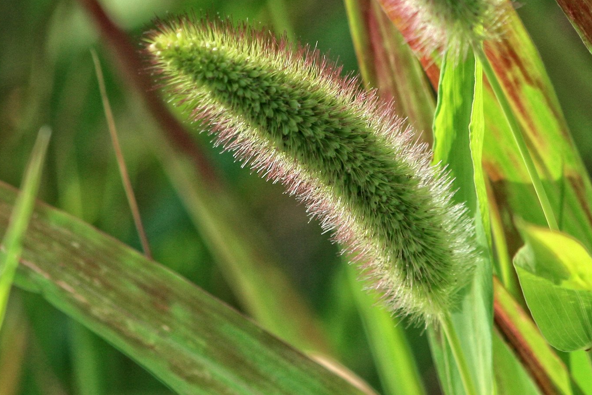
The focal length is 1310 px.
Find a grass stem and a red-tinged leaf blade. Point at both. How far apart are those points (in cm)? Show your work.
Grass stem: at (519, 142), depth ≈ 19.3 cm
Red-tinged leaf blade: at (544, 134), depth ≈ 22.1 cm
Difference in the image plane ≈ 1.0 cm
Depth difference = 22.1 - 19.3 = 2.8 cm
Total distance = √(difference in the image plane² + depth difference²) = √(1.0² + 2.8²) = 3.0 cm
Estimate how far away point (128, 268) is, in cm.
21.9
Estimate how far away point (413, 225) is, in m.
0.187
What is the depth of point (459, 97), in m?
0.198
